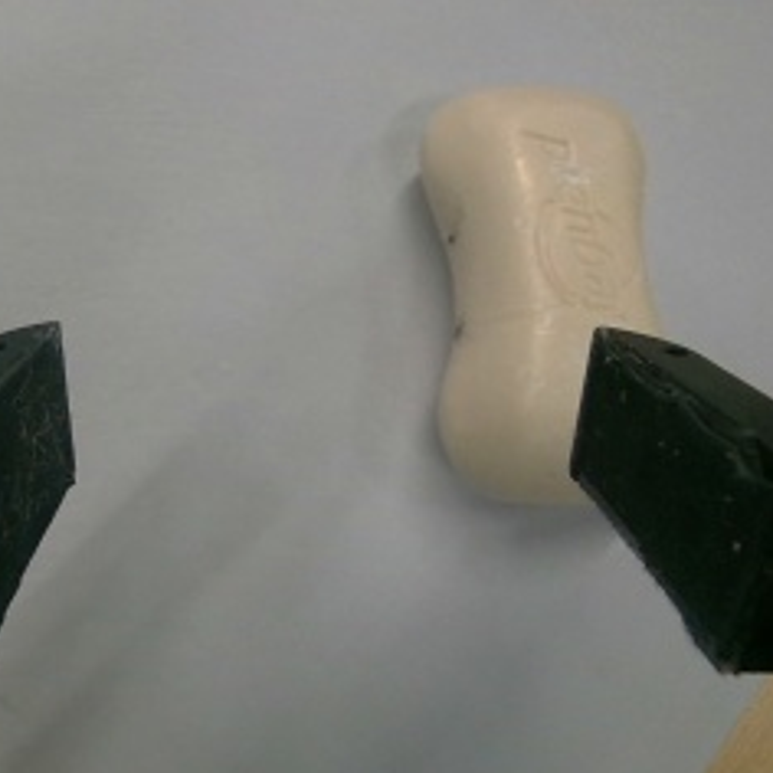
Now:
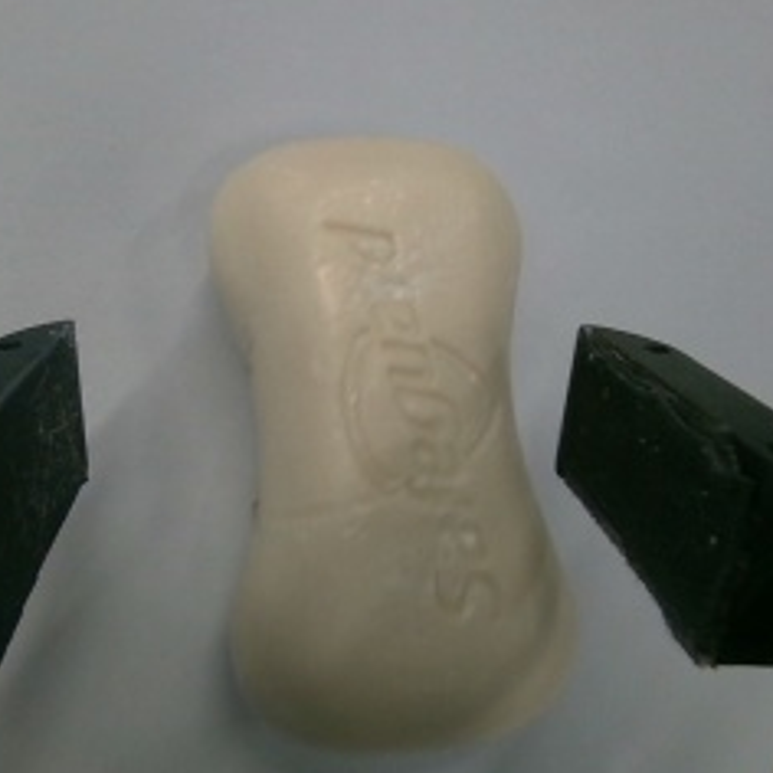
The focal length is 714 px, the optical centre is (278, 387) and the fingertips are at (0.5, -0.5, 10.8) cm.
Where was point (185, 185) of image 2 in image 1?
[385, 125]
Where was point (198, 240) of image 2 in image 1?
[395, 165]
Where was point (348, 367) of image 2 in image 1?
[540, 223]
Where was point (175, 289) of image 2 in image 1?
[379, 199]
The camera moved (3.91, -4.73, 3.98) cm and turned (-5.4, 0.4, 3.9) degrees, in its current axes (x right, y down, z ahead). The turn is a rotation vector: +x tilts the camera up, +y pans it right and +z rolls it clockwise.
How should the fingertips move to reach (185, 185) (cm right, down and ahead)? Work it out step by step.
In image 1: (385, 125)
Lens distortion: small
Corrected for the turn = (385, 125) rotated by (5.4, -0.4, -3.9) degrees = (363, 39)
Shift in x = 363 - 185 = 178 px
Pixels from centre = 363 - 278 = 85 px
Depth = (focal length * move right - pixels from centre * move ahead) / shift = (714 * 3.91 - 85 * 3.98) / 178 = (2791.74 - 338.3) / 178 = 2453.44 / 178 = 13.8 cm
Right of the camera = (x - centre x) * depth / focal length = (185 - 278) * 13.8 / 714 = -1.8 cm
Down from the camera = (y - centre y) * depth / focal length = (185 - 387) * 13.8 / 714 = -3.9 cm
Offset = (right, down, depth) - fingertips = (-1.8, -3.9, 13.8) - (0.5, -0.5, 10.8) = (-2.3, -3.4, 3.0) cm
Would the fingertips close on that exact spot? no
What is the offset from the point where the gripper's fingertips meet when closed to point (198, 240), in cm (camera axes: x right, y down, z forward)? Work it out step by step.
In image 1: (395, 165)
Lens distortion: small
Corrected for the turn = (395, 165) rotated by (5.4, -0.4, -3.9) degrees = (376, 81)
Shift in x = 376 - 198 = 178 px
Pixels from centre = 376 - 278 = 98 px
Depth = (focal length * move right - pixels from centre * move ahead) / shift = (714 * 3.91 - 98 * 3.98) / 178 = (2791.74 - 390.04) / 178 = 2401.7 / 178 = 13.5 cm
Right of the camera = (x - centre x) * depth / focal length = (198 - 278) * 13.5 / 714 = -1.5 cm
Down from the camera = (y - centre y) * depth / focal length = (240 - 387) * 13.5 / 714 = -2.8 cm
Offset = (right, down, depth) - fingertips = (-1.5, -2.8, 13.5) - (0.5, -0.5, 10.8) = (-2.0, -2.3, 2.7) cm
Would the fingertips close on that exact spot? no
